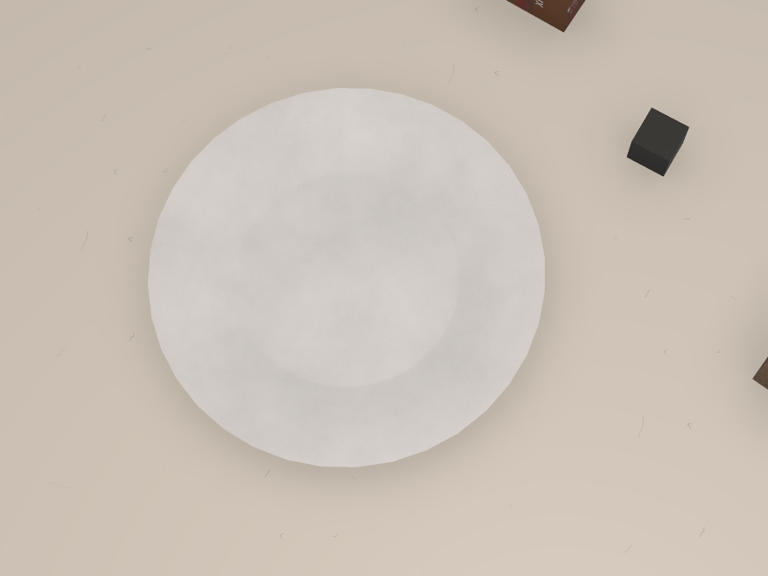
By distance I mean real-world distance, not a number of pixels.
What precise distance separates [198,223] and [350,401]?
0.14 m

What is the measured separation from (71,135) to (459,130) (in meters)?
0.23

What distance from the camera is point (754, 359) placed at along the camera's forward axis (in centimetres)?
87.1

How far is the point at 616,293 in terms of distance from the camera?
2.903 ft

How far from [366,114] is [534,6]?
0.12 metres

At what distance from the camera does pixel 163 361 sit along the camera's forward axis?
882 millimetres

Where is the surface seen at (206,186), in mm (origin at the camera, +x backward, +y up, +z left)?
(-896, 58, 102)

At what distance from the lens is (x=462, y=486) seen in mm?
856

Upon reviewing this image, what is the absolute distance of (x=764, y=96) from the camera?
3.008 ft

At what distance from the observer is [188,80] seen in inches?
36.67

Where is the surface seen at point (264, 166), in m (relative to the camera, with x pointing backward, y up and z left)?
(-0.903, 0.070, 0.069)

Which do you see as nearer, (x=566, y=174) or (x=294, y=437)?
(x=294, y=437)

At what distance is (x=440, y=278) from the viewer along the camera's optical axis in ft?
2.91

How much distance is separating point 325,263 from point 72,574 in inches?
8.70

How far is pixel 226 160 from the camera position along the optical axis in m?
0.90

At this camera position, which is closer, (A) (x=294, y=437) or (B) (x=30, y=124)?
(A) (x=294, y=437)

